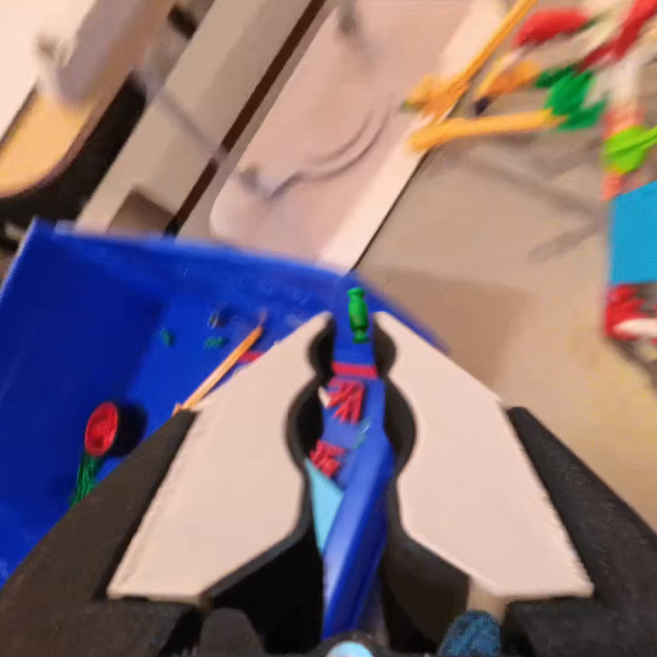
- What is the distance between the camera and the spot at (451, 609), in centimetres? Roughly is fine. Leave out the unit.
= 6
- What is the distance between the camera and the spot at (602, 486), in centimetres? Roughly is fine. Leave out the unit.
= 7
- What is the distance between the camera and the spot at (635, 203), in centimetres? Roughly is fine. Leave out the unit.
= 19
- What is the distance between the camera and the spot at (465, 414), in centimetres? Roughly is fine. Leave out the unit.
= 9
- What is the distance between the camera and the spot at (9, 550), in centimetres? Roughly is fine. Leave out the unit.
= 29
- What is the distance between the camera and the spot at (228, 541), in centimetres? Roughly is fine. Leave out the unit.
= 7
